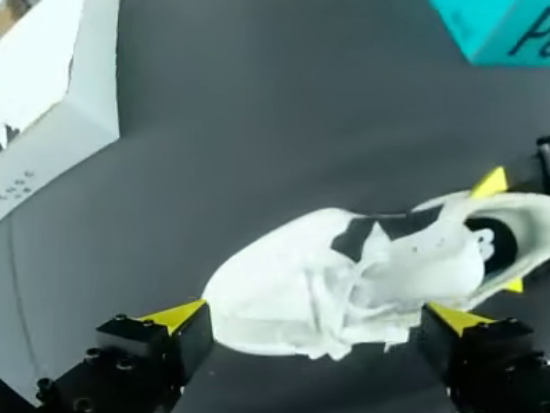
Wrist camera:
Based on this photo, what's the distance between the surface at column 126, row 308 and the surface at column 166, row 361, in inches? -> 9.3 inches.
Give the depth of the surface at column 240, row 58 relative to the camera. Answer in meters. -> 0.302 meters.
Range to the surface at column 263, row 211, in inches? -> 10.6 inches.
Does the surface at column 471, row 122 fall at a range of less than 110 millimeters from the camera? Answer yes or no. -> No.
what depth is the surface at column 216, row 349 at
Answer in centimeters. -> 25.5 centimeters.
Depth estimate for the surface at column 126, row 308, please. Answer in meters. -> 0.272 meters.
